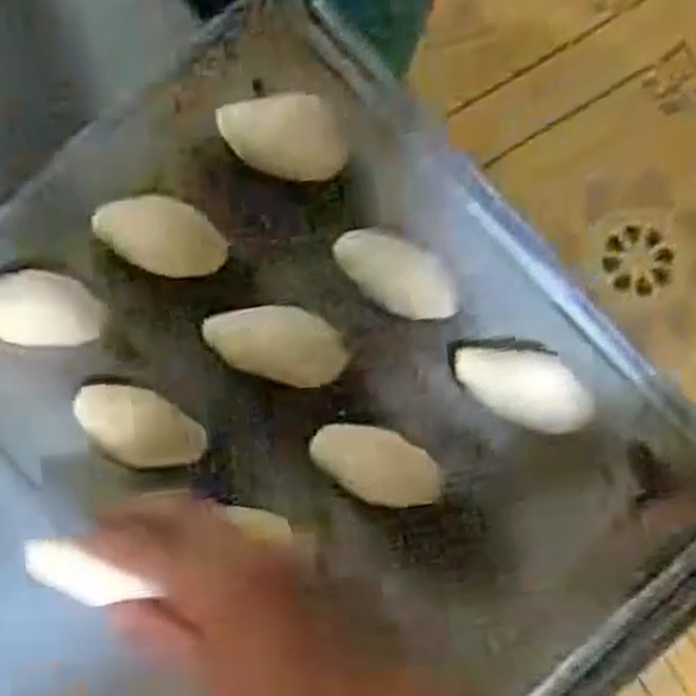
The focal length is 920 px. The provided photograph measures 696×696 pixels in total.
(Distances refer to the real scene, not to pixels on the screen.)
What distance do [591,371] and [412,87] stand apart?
3.654ft

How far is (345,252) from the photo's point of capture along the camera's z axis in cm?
57.6

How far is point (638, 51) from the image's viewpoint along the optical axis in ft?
5.136

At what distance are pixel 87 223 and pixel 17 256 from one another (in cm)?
4.7

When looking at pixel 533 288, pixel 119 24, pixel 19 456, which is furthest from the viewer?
pixel 119 24

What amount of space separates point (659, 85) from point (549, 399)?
44.49 inches

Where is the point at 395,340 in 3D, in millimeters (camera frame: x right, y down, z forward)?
(27, -2, 569)

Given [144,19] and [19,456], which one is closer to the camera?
[19,456]

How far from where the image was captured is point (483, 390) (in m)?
0.572

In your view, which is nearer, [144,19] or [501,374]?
[501,374]

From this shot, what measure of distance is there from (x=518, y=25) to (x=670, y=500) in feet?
4.018

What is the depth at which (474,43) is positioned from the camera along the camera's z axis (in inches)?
64.53

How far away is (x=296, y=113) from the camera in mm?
594

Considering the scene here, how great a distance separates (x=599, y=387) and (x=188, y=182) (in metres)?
0.278

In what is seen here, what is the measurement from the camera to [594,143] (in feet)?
5.353

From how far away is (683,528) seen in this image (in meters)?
0.569

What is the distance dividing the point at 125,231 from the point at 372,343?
6.47 inches

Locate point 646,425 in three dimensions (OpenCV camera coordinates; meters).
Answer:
(0.174, 0.049, 0.569)

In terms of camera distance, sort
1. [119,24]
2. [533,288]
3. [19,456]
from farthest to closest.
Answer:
1. [119,24]
2. [533,288]
3. [19,456]

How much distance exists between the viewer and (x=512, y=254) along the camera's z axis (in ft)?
1.983

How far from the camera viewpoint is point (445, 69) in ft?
5.402

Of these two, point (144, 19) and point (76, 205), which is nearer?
point (76, 205)

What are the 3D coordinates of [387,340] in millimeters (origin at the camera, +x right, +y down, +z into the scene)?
(22, -2, 571)
